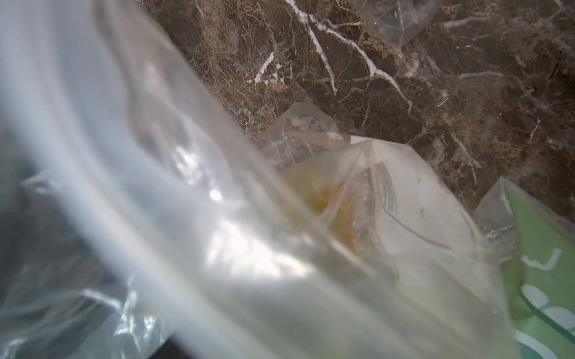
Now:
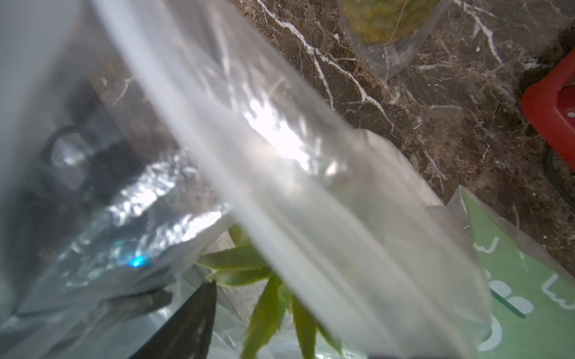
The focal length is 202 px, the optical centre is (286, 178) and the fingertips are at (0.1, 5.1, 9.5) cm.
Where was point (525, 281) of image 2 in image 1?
out of view
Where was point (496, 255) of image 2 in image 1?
[555, 272]
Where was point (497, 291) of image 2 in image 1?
[558, 322]
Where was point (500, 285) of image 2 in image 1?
[561, 314]
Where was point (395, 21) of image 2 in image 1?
out of view
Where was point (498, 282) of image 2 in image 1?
[558, 309]
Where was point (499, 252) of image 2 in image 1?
[560, 268]
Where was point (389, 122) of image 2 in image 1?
[406, 100]
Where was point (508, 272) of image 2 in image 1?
[571, 295]
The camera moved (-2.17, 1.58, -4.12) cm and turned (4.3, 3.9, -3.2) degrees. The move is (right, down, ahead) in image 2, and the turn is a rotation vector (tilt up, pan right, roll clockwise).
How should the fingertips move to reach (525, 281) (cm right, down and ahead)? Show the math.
Same point in image 1: out of view, so can't triangulate
Depth by eye: about 17.7 cm
Right of the camera: about 21.0 cm
Down from the camera: about 8.5 cm
From the fingertips = (right, down, depth) - fingertips = (21.0, 8.5, 17.7) - (0.1, 5.1, 9.5) = (20.9, 3.4, 8.2) cm
Between the fingers? no
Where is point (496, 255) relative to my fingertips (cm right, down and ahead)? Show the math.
Same point in image 1: (555, 272)
Lens distortion: small
Without the rotation = (555, 272) rotated by (-4.3, -3.9, 3.2) degrees = (524, 296)
Shift in y = 296 - 255 = 41 px
Pixels from centre = 296 - 178 = 118 px
Depth = (focal length * move down - pixels from centre * move ahead) / shift = (202 * 1.58 - 118 * (-4.12)) / 41 = (319.16 - (-486.16)) / 41 = 805.32 / 41 = 19.6 cm
Right of the camera: about 20.5 cm
Down from the camera: about 7.0 cm
From the fingertips = (right, down, depth) - fingertips = (20.5, 7.0, 19.6) - (0.1, 5.1, 9.5) = (20.4, 1.9, 10.1) cm
Between the fingers? no
